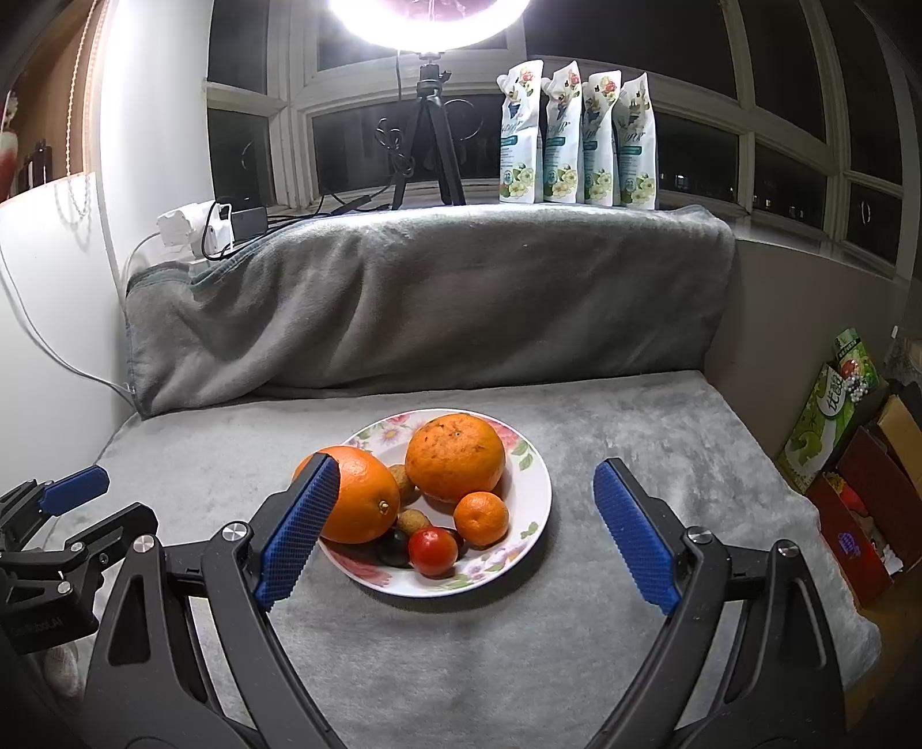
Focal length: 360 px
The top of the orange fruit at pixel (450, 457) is 59 millimeters above the table.
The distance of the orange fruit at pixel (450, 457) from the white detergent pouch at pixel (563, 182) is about 426 millimeters.
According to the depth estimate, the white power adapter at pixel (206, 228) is 335 millimeters from the camera.
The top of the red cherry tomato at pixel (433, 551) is 44 millimeters above the table.
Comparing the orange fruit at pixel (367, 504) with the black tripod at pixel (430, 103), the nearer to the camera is the orange fruit.
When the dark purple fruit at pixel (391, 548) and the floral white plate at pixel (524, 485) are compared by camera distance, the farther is the floral white plate.
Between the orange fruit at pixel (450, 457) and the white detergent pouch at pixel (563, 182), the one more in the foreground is the orange fruit.
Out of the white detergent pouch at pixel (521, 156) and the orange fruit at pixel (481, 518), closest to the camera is the orange fruit.
